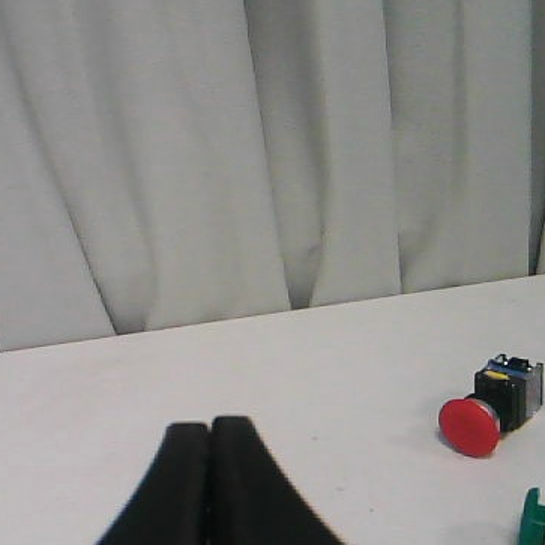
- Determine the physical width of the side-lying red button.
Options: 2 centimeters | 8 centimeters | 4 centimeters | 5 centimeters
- 4 centimeters
